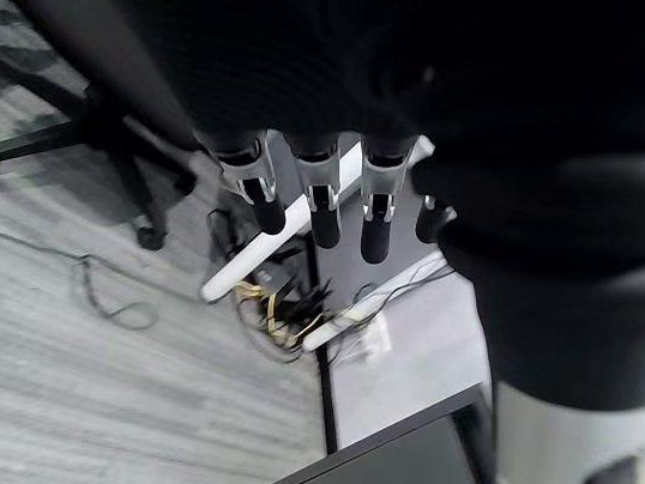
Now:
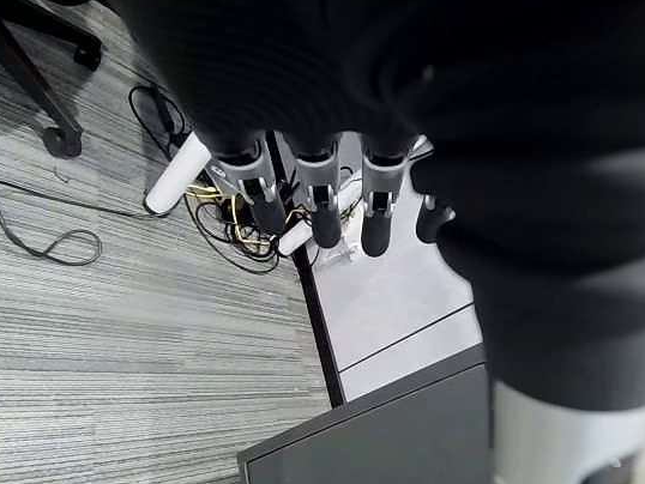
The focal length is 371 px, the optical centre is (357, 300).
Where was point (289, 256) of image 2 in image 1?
[311, 353]
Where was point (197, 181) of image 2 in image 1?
[244, 280]
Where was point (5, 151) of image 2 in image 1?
[106, 239]
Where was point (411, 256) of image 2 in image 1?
[419, 355]
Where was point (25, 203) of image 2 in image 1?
[109, 277]
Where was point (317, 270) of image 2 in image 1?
[336, 366]
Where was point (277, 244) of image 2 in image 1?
[302, 340]
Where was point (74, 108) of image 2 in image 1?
[166, 217]
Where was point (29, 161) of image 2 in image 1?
[121, 248]
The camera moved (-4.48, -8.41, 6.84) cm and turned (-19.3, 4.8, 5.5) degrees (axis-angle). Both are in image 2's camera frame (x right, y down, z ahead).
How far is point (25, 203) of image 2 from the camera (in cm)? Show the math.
In image 1: (109, 277)
Lens distortion: small
Corrected for the turn = (109, 277) rotated by (19.3, -4.8, -5.5) degrees = (32, 168)
Shift in y = 168 - 203 = -35 px
Pixels from centre = 168 - 300 = -132 px
Depth = (focal length * move down - pixels from centre * move ahead) / shift = (371 * (-8.41) - (-132) * 6.84) / (-35) = (-3120.11 - (-902.88)) / (-35) = -2217.23 / (-35) = 63.3 cm
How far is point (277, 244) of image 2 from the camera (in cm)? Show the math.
In image 1: (302, 340)
Lens distortion: small
Corrected for the turn = (302, 340) rotated by (19.3, -4.8, -5.5) degrees = (266, 220)
Shift in y = 220 - 244 = -24 px
Pixels from centre = 220 - 300 = -80 px
Depth = (focal length * move down - pixels from centre * move ahead) / shift = (371 * (-8.41) - (-80) * 6.84) / (-24) = (-3120.11 - (-547.2)) / (-24) = -2572.91 / (-24) = 107.2 cm
